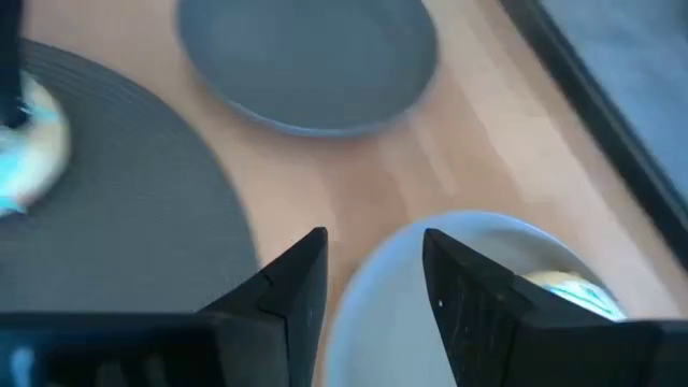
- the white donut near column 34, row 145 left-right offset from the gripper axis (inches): 7 to the left
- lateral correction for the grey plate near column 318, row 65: left
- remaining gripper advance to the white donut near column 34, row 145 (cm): 8
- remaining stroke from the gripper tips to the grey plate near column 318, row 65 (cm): 18
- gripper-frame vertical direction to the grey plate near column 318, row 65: up
